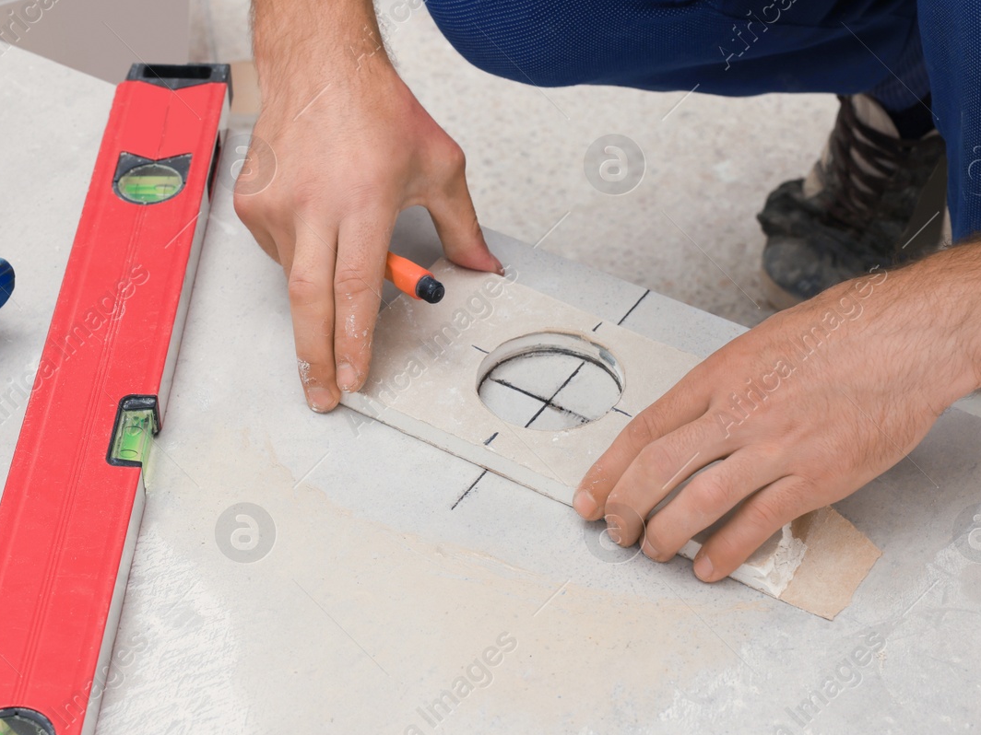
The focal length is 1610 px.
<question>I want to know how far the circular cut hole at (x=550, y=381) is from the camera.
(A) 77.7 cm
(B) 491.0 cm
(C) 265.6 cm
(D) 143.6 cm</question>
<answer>A</answer>
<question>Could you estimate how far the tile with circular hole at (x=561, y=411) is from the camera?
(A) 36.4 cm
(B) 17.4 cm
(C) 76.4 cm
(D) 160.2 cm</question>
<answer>C</answer>
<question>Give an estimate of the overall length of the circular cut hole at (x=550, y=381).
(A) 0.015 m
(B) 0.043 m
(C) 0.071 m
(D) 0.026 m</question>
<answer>C</answer>
